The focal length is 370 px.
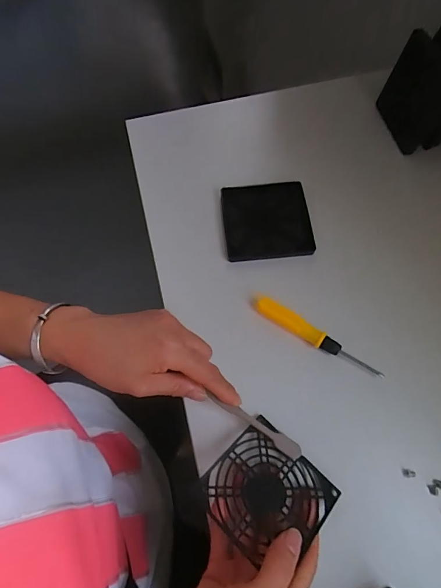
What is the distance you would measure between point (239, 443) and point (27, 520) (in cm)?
17.1

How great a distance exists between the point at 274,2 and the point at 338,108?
39.57 inches

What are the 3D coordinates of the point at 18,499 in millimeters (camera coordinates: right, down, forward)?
(-116, 118, 210)

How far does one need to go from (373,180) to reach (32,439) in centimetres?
56.4

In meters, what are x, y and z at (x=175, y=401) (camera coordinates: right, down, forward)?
(-0.075, 0.183, 0.622)

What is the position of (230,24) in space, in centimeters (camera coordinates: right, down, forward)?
(3.7, -98.3, 133.7)

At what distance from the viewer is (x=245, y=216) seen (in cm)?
42.8

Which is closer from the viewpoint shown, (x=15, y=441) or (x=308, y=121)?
(x=15, y=441)

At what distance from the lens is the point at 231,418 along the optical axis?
1.111ft

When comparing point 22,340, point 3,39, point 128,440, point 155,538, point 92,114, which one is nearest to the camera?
point 22,340

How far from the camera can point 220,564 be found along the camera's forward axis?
28.2 centimetres

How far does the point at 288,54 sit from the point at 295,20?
0.17 metres

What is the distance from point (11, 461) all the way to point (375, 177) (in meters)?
0.58

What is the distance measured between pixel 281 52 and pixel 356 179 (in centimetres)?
117.6

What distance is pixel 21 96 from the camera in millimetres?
1408

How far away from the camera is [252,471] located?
1.010ft

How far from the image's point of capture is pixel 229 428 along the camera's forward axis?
33.7cm

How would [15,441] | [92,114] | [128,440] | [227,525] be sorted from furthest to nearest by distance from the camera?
[92,114]
[128,440]
[227,525]
[15,441]

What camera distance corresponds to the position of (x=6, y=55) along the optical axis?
1252 millimetres

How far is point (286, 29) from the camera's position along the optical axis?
1.36 m

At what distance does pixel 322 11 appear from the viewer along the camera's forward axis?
1.25 meters

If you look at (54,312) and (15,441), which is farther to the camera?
(54,312)
